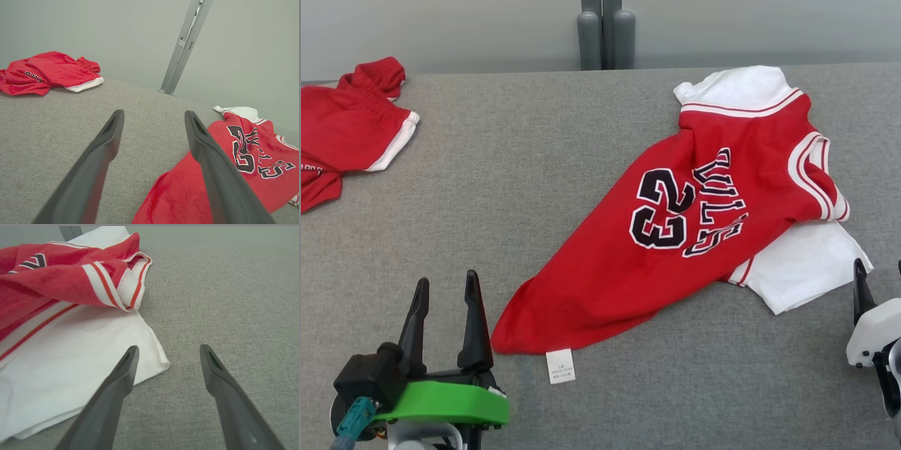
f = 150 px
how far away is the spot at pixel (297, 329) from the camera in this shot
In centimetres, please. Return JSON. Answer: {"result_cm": 13.9}
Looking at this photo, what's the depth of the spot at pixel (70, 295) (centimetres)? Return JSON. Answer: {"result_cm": 12.9}
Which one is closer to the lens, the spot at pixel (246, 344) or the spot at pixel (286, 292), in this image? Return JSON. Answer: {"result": "spot at pixel (246, 344)"}
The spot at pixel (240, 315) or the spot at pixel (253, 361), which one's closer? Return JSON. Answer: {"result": "spot at pixel (253, 361)"}
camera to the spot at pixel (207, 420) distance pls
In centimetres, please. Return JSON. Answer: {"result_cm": 9.9}
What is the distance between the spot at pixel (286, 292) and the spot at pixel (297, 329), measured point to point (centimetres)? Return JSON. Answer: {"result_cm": 6.7}
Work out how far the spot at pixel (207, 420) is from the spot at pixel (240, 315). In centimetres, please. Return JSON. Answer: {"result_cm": 11.1}
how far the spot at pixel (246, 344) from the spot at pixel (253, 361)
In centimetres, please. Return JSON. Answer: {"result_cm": 1.8}
